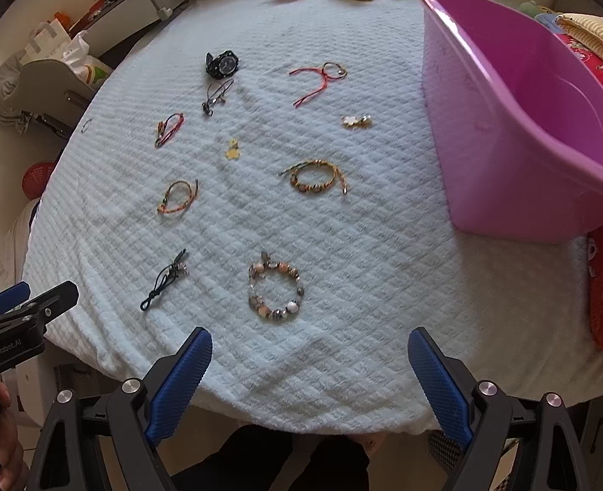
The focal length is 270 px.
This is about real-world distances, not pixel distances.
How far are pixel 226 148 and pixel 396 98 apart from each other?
0.268 metres

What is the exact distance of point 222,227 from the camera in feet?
1.052

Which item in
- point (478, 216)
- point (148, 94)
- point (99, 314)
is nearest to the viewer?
point (478, 216)

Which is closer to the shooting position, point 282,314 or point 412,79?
point 282,314

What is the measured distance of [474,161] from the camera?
7.06 inches

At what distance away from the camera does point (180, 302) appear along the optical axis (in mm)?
301

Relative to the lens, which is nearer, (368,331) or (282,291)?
(368,331)

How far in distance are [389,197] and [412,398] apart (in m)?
0.221

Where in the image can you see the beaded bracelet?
[275, 292]

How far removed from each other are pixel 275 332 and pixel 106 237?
13.36 inches

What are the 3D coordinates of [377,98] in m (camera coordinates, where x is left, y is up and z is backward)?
(-0.115, 0.230, -0.352)

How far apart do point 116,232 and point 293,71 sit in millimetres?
407

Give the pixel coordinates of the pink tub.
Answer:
[524, 114]

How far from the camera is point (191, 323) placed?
0.289 meters

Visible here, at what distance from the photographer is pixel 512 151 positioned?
0.118 metres

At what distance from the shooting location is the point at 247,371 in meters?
0.255

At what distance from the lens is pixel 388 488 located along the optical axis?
0.586m

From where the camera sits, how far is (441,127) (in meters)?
0.264

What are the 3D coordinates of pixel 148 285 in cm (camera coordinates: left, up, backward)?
(21.1, -5.1, -31.7)
